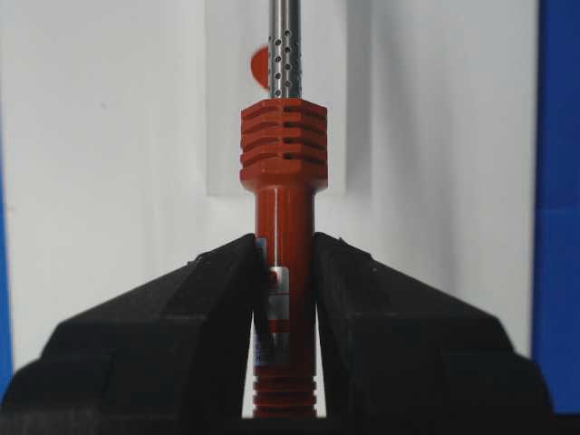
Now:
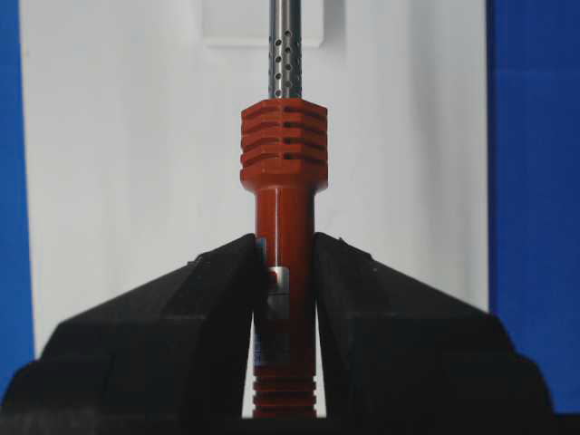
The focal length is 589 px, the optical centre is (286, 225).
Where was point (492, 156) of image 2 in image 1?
[541, 305]
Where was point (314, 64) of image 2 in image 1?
[336, 204]
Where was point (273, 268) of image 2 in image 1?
moved
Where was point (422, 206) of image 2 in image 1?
hidden
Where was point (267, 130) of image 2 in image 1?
moved
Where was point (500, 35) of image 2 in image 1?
[552, 166]
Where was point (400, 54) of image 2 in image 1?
[435, 191]
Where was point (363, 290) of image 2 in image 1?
on the gripper
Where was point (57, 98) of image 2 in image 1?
[45, 245]
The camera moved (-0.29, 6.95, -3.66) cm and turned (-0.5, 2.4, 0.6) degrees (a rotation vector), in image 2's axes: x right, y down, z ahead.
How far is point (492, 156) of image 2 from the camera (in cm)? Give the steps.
Match in image 1: (541, 305)
Lens distortion: small
Without the rotation = (541, 305) rotated by (0.5, -2.4, -0.6) degrees = (513, 296)
Shift in y = 296 - 156 = 140 px
Pixels from centre = 296 - 225 = 71 px
Depth = (focal length * move down - pixels from centre * move ahead) / shift = (589 * 6.95 - 71 * (-3.66)) / 140 = (4093.55 - (-259.86)) / 140 = 4353.41 / 140 = 31.1 cm
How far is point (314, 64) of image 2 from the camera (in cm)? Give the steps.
Match in image 1: (336, 204)
Lens distortion: small
Without the rotation = (336, 204) rotated by (0.5, -2.4, -0.6) degrees = (311, 199)
Shift in y = 199 - 64 = 135 px
Pixels from centre = 199 - 225 = -26 px
Depth = (focal length * move down - pixels from centre * move ahead) / shift = (589 * 6.95 - (-26) * (-3.66)) / 135 = (4093.55 - 95.16) / 135 = 3998.39 / 135 = 29.6 cm
